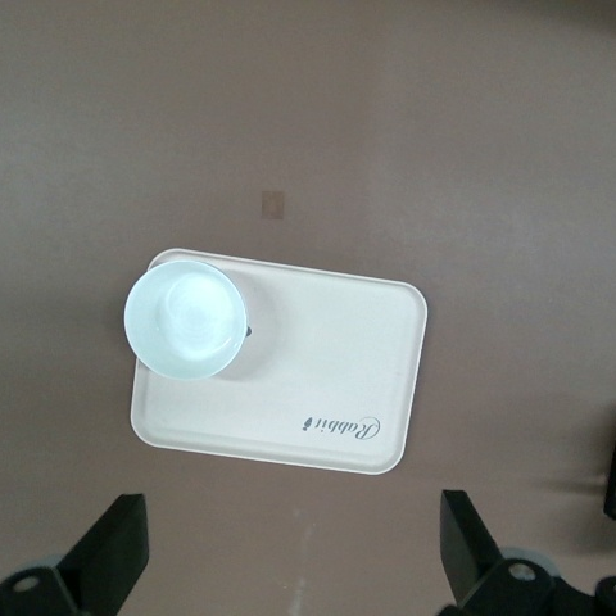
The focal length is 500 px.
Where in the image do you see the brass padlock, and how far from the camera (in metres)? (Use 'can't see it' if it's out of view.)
can't see it
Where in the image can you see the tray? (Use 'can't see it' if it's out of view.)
(x=324, y=385)
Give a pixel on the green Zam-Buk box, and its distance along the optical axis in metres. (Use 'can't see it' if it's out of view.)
can't see it
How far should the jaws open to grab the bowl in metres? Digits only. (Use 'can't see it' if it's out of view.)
0.118
